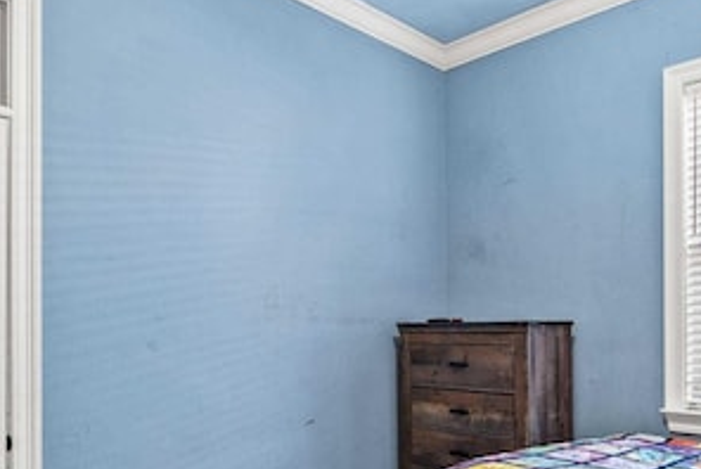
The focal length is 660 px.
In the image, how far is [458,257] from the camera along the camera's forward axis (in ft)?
11.7

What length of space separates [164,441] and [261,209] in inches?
39.8

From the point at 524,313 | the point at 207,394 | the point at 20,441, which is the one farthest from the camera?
the point at 524,313

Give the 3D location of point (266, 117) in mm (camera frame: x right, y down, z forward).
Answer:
(-325, -473, 2994)

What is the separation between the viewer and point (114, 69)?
2607mm

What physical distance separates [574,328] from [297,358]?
128 cm

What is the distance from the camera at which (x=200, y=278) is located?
8.81ft

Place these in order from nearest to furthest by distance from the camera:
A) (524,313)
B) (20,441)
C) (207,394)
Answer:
(20,441), (207,394), (524,313)

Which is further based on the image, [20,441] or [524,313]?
[524,313]

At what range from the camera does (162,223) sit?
2617 millimetres

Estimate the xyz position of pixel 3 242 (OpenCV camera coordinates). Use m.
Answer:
(-1.05, 0.05, 2.29)

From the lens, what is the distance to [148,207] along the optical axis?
260 cm

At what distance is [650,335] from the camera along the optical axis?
263 centimetres

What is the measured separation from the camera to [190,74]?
2.79m

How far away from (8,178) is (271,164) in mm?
983

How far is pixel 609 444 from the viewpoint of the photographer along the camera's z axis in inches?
86.6

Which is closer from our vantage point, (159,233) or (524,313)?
(159,233)

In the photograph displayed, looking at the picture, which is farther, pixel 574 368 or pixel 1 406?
pixel 574 368

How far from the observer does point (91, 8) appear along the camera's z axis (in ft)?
8.49

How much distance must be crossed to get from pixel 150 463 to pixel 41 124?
121 centimetres

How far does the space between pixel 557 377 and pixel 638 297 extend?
507 millimetres

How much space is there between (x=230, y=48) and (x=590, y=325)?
194cm

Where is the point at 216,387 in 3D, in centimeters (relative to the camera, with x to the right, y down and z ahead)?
(-51, 62, 267)
